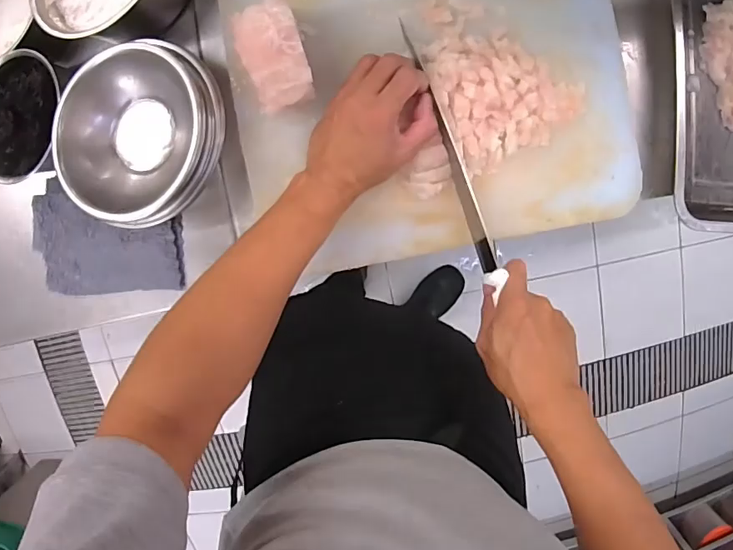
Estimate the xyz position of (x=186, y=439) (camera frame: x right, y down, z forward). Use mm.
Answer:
(-116, 104, 302)

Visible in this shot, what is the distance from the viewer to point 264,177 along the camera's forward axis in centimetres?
48.3

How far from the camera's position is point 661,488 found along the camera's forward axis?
4.950 ft

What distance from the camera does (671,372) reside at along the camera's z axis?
57.96 inches

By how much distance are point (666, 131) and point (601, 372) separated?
1151 mm

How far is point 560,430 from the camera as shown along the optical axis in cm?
36.7

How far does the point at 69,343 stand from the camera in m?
1.407

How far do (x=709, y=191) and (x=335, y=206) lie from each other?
0.434 meters

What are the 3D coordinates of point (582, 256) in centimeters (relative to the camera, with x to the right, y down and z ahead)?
(60.4, -5.2, 134.9)

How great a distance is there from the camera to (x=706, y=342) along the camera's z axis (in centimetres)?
148.2

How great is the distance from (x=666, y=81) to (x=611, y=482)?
1.460 feet

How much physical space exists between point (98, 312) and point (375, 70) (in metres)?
0.404

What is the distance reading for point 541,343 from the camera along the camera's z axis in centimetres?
40.4

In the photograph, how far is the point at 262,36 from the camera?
373 mm

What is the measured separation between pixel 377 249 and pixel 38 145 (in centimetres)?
35.7

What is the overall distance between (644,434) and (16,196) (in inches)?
70.48

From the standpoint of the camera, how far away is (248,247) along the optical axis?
1.272 feet

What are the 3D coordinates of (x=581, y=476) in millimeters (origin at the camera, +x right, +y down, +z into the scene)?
(162, 154, 344)
